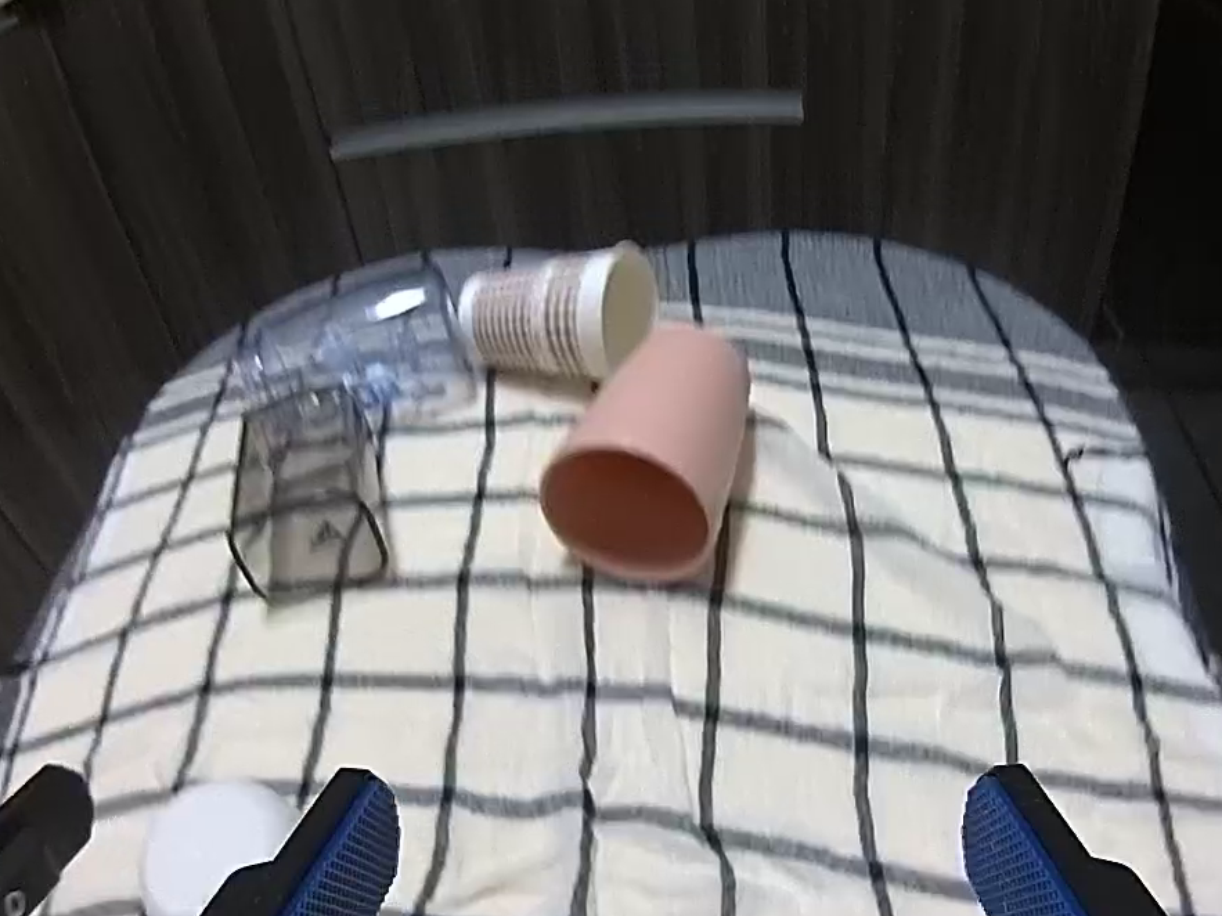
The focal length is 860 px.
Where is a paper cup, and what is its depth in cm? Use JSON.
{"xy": [570, 314], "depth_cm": 40.6}
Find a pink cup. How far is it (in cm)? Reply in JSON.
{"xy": [678, 465], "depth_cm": 31.5}
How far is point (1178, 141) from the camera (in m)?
0.722
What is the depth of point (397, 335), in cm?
41.2
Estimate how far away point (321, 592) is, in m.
0.369
